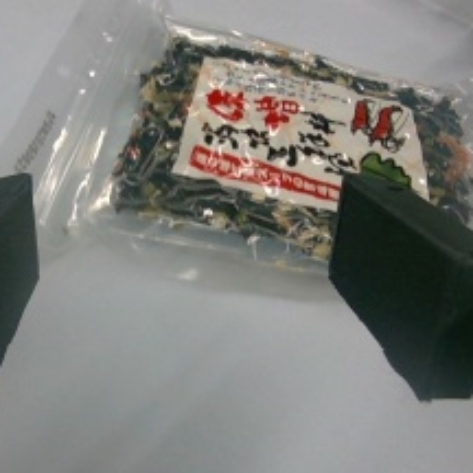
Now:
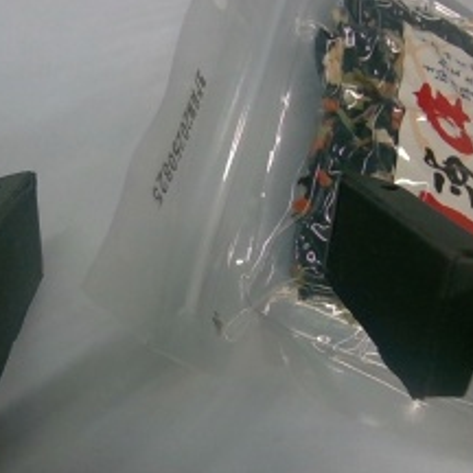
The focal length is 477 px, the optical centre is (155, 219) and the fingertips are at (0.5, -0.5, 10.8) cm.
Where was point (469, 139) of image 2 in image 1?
[241, 112]
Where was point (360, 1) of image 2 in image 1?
[171, 52]
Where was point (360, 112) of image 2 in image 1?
[163, 113]
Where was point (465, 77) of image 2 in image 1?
[248, 79]
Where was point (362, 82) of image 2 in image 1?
[167, 96]
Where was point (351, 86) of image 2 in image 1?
[159, 100]
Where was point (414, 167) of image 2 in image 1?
[194, 134]
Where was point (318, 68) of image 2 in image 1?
[138, 95]
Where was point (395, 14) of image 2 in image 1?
[197, 53]
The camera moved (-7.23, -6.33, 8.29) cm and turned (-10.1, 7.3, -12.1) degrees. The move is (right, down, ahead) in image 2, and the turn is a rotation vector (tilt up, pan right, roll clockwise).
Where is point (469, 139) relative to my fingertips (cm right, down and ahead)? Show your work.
In image 1: (241, 112)
Lens distortion: small
Corrected for the turn = (241, 112) rotated by (10.1, -7.3, 12.1) degrees = (213, 38)
Disparity in x = 213 − 469 = -256 px
Pixels from centre = 213 − 155 = 58 px
Depth = (focal length × move right − pixels from centre × move ahead) ÷ disparity = (477 × (-7.23) − 58 × 8.29) ÷ (-256) = (-3448.71 − 480.82) ÷ (-256) = -3929.53 ÷ (-256) = 15.3 cm
Right of the camera = (x − centre x) × depth ÷ focal length = (469 − 155) × 15.3 ÷ 477 = 10.1 cm
Down from the camera = (y − centre y) × depth ÷ focal length = (139 − 219) × 15.3 ÷ 477 = -2.6 cm
From the fingertips = (right, down, depth) − fingertips = (10.1, -2.6, 15.3) − (0.5, -0.5, 10.8) = (9.6, -2.1, 4.5) cm
Would the fingertips close on that exact spot? no
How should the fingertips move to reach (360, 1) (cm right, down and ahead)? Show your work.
In image 1: (171, 52)
Lens distortion: small
Corrected for the turn = (171, 52) rotated by (10.1, -7.3, 12.1) degrees = (156, -48)
Disparity in x = 156 − 360 = -204 px
Pixels from centre = 156 − 155 = 1 px
Depth = (focal length × move right − pixels from centre × move ahead) ÷ disparity = (477 × (-7.23) − 1 × 8.29) ÷ (-204) = (-3448.71 − 8.29) ÷ (-204) = -3457 ÷ (-204) = 16.9 cm
Right of the camera ≈ 7.4 cm
Down from the camera ≈ -7.9 cm
From the fingertips = (right, down, depth) − fingertips = (7.4, -7.9, 16.9) − (0.5, -0.5, 10.8) = (6.9, -7.4, 6.1) cm
Would the fingertips close on that exact spot? no
